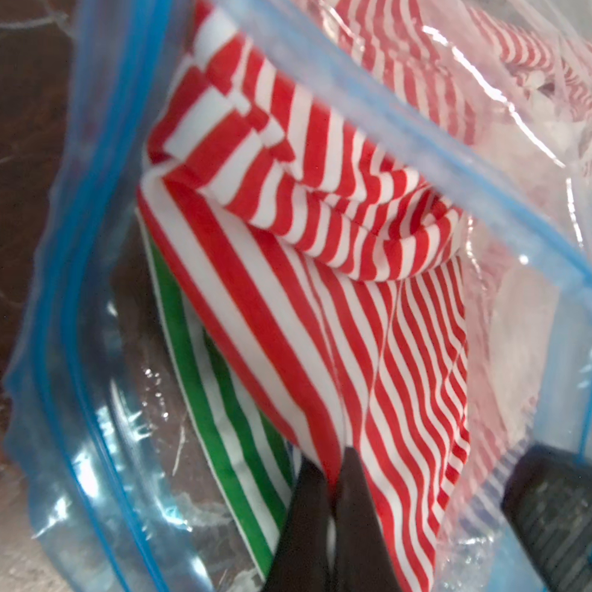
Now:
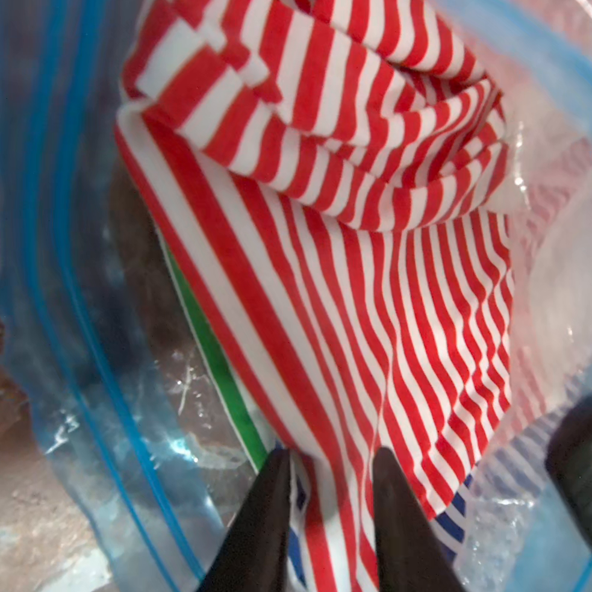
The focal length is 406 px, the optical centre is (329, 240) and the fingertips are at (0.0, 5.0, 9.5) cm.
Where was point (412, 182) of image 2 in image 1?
[398, 234]
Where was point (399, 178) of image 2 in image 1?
[386, 231]
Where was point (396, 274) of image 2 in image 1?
[397, 321]
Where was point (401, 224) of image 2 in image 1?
[395, 274]
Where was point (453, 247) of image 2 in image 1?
[439, 294]
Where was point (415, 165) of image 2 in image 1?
[399, 219]
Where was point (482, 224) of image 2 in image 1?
[458, 271]
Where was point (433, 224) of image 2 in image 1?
[420, 273]
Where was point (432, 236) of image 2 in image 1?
[420, 284]
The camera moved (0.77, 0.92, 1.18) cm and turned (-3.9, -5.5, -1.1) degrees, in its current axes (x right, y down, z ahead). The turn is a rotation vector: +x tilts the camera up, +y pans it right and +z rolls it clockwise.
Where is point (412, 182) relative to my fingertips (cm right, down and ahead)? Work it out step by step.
Match in image 1: (398, 234)
Lens distortion: small, but non-square pixels can throw off triangulation
Depth: about 14.9 cm
Right of the camera = (x - centre x) * depth / focal length = (412 - 329) * 14.9 / 406 = 3.0 cm
Down from the camera = (y - centre y) * depth / focal length = (182 - 240) * 14.9 / 406 = -2.1 cm
Offset = (right, down, depth) - fingertips = (3.0, -2.1, 14.9) - (0.0, 5.0, 9.5) = (3.0, -7.1, 5.4) cm
Between the fingers? no
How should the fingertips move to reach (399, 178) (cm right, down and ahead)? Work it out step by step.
Match in image 1: (386, 231)
Lens distortion: small, but non-square pixels can throw off triangulation
Depth: about 14.3 cm
Right of the camera: about 2.5 cm
Down from the camera: about -2.0 cm
Offset = (right, down, depth) - fingertips = (2.5, -2.0, 14.3) - (0.0, 5.0, 9.5) = (2.5, -7.0, 4.8) cm
Between the fingers? no
